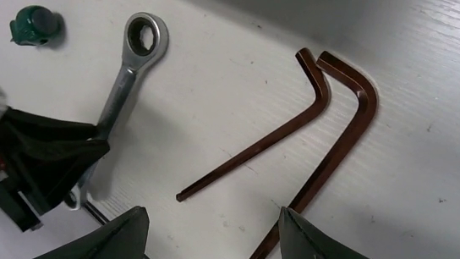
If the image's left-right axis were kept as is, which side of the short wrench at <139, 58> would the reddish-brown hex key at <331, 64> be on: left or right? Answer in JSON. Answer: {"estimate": "right"}
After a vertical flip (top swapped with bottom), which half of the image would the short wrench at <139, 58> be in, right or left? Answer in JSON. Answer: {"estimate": "left"}
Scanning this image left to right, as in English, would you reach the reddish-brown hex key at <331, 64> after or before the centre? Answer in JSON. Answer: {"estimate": "after"}
